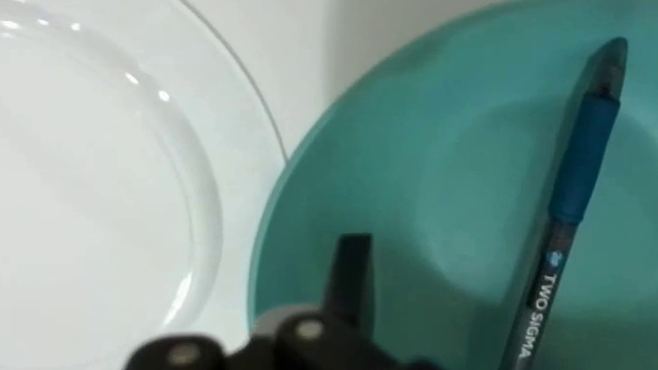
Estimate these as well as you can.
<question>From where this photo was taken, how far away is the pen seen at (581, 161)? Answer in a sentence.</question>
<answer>The pen seen at (581, 161) is at a depth of 19.4 cm.</answer>
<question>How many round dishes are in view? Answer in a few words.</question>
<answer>Two dishes</answer>
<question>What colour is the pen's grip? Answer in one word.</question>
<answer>Blue</answer>
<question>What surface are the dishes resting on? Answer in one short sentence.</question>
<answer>They are resting on a plain white surface.</answer>
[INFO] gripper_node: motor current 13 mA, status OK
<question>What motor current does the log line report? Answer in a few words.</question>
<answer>13 mA</answer>
